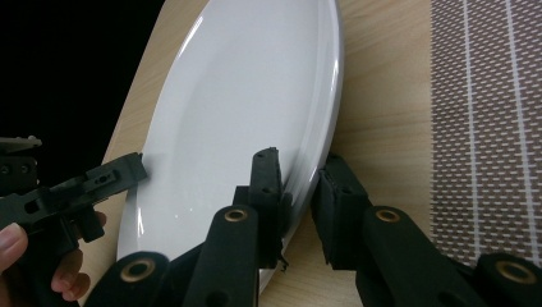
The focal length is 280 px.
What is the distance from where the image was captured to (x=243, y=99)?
0.18m

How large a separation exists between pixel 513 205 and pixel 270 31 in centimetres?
14.2

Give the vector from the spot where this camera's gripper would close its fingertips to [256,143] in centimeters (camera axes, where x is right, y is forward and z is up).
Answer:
(-1.7, 4.3, 1.2)

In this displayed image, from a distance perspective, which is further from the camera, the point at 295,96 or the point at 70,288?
the point at 70,288

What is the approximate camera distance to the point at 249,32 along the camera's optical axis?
0.18 m

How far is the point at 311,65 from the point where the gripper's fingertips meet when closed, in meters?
0.05

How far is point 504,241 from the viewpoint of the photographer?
0.08 metres

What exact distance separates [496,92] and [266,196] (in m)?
0.09

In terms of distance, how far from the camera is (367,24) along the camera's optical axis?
0.15 metres

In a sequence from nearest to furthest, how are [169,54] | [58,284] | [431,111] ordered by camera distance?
[431,111], [58,284], [169,54]

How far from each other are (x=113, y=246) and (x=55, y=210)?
0.12 meters

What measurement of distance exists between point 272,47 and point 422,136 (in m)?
0.10

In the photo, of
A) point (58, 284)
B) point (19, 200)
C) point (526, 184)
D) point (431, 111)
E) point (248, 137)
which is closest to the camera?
point (526, 184)

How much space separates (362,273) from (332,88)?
0.169 feet

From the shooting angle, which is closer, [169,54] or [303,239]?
[303,239]

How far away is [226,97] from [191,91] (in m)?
0.05

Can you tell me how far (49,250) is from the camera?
21.3cm

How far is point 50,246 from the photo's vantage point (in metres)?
0.21

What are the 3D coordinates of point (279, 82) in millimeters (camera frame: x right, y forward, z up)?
(5, 149, 38)

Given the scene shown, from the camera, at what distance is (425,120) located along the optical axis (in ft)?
0.36

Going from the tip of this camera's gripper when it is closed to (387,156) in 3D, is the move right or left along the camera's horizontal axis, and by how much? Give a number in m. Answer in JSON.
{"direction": "right", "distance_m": 0.040}

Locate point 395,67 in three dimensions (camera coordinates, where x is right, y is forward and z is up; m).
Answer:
(0.058, 0.128, 0.040)

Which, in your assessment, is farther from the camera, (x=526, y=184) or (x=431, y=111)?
(x=431, y=111)

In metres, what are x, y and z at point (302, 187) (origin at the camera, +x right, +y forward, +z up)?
(0.010, 0.085, -0.010)

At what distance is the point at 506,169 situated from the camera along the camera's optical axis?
3.42 inches

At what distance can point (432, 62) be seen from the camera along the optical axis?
0.382ft

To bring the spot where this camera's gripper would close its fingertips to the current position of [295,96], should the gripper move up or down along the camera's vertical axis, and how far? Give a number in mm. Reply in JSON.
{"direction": "up", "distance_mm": 33}
